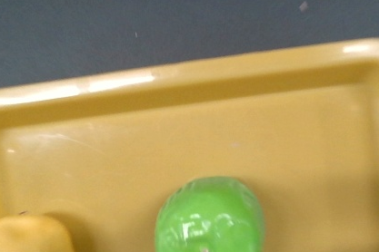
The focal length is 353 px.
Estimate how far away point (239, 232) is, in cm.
18.5
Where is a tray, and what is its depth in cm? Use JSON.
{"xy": [196, 88], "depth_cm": 23.4}
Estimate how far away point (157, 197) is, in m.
0.258
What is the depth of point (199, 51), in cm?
24.8
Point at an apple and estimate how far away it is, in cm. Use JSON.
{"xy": [208, 235], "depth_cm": 18.0}
